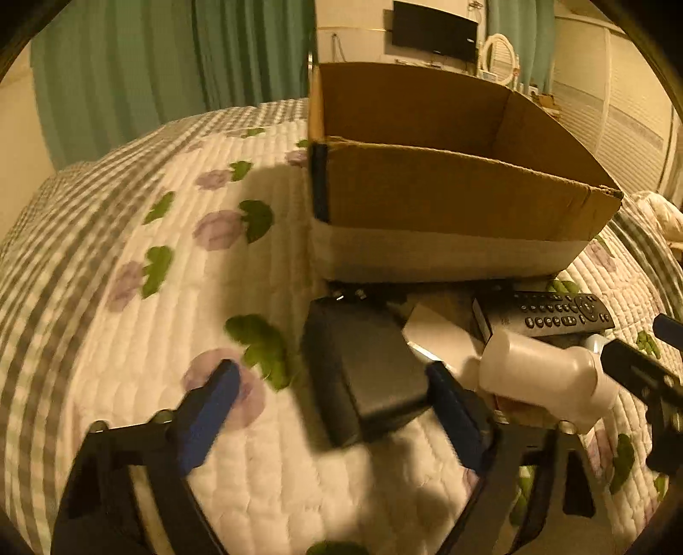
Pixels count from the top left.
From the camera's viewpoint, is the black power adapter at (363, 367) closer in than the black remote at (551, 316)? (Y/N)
Y.
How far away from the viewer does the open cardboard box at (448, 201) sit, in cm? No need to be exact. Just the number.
10
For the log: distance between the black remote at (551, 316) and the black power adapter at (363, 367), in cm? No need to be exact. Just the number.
14
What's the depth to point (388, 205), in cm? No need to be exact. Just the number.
10
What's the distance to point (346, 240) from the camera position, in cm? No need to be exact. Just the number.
12
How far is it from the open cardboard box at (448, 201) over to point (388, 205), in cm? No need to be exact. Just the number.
3
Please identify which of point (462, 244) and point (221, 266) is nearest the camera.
point (462, 244)
